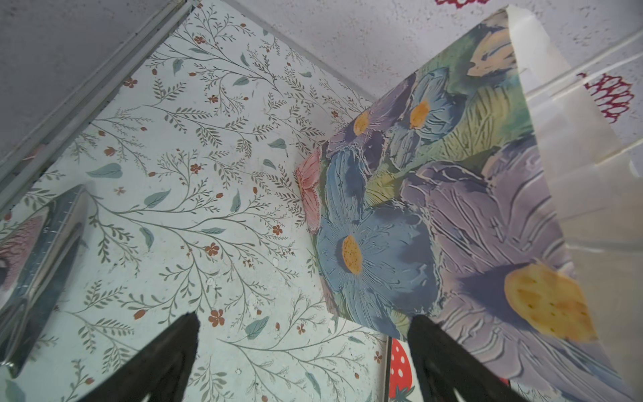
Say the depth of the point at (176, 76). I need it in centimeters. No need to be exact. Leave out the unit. 34
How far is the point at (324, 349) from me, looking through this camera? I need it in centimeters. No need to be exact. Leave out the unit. 30
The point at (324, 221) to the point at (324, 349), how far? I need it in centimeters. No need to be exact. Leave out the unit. 16
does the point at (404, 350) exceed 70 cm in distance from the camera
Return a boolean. False
